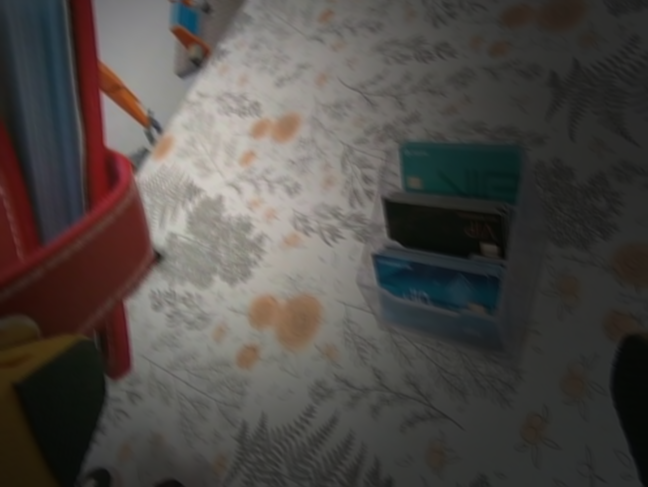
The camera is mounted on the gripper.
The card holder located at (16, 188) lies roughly 7.4 centimeters from the fingertips.
